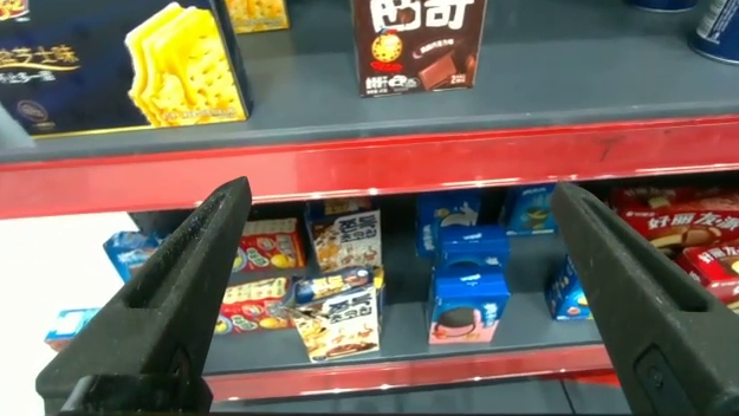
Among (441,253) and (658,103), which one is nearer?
(658,103)

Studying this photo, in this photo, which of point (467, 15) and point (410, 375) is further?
point (410, 375)

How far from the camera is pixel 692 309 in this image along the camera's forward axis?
8.2 centimetres

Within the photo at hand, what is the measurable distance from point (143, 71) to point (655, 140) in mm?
361

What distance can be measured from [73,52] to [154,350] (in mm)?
255

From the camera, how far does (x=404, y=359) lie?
0.582 metres

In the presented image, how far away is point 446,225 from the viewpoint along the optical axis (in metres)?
0.642

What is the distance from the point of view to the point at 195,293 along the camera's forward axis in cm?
8.8

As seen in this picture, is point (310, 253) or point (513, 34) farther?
point (310, 253)

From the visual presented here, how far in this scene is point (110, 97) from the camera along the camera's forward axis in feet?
0.876

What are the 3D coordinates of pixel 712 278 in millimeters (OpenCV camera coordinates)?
(473, 97, 537)

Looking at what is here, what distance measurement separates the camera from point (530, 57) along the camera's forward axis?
1.141 feet

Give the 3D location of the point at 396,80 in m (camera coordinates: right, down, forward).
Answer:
(0.021, -0.095, 0.296)

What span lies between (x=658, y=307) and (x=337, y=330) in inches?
18.76

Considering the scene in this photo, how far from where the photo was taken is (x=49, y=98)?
0.867 feet

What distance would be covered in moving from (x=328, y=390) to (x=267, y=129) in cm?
45.7

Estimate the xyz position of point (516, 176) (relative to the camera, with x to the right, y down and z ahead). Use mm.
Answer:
(109, -23, 292)

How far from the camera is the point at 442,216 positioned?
25.28 inches

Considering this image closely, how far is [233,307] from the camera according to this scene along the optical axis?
22.34 inches

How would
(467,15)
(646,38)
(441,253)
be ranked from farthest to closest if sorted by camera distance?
1. (441,253)
2. (646,38)
3. (467,15)

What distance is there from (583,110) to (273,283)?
448 millimetres

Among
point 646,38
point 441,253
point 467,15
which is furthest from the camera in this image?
point 441,253

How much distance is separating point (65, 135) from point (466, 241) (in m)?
0.464
